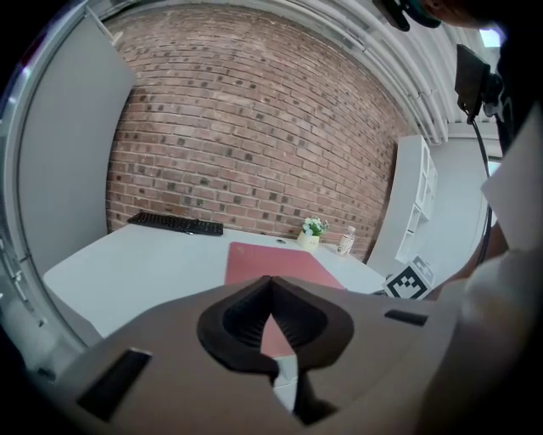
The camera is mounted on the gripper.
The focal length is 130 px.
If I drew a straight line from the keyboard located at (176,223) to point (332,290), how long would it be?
They're about 24.6 inches apart.

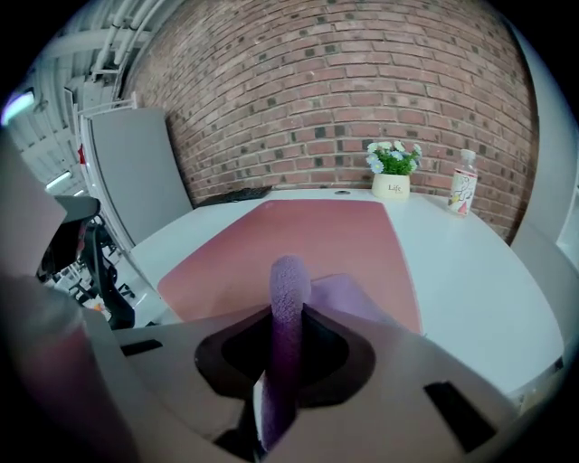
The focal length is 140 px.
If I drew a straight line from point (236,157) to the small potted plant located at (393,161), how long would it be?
They're about 27.5 inches apart.

